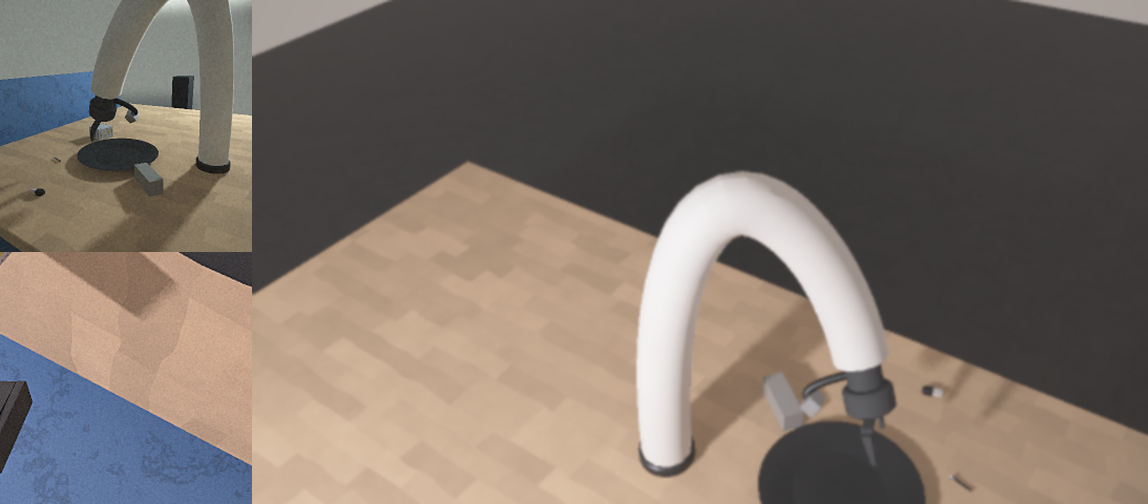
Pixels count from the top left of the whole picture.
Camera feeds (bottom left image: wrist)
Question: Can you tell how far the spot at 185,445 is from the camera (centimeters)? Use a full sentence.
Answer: The camera sees the spot at 185,445 at a depth of 57.5 cm.

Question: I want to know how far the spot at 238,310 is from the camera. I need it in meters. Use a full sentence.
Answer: Along the camera's viewing axis, the spot at 238,310 is 0.256 m out.

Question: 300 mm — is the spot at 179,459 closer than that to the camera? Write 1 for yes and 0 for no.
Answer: 0

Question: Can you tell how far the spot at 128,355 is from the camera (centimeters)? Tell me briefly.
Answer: The spot at 128,355 sits 39.3 cm from the camera.

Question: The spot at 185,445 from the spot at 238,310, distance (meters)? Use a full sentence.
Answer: The direct distance between the spot at 185,445 and the spot at 238,310 works out to 0.339 m.

